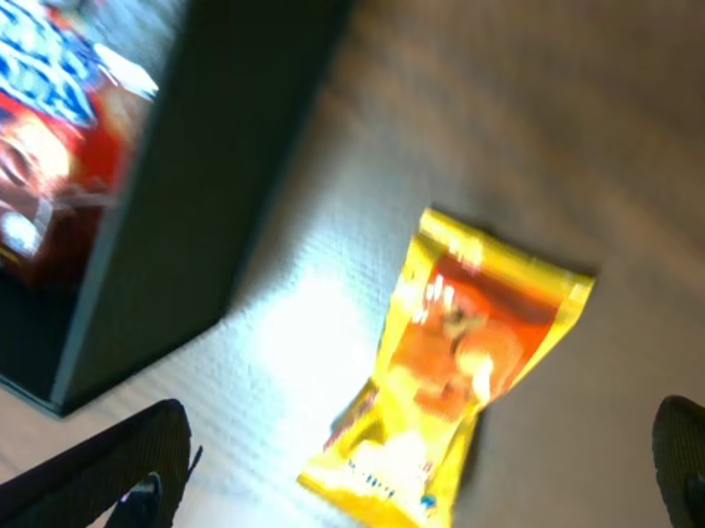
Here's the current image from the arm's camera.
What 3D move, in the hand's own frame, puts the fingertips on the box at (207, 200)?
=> Left 6.6 cm, up 2.6 cm and forward 7.4 cm
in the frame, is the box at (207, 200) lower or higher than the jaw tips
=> Higher
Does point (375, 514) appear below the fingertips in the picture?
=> Yes
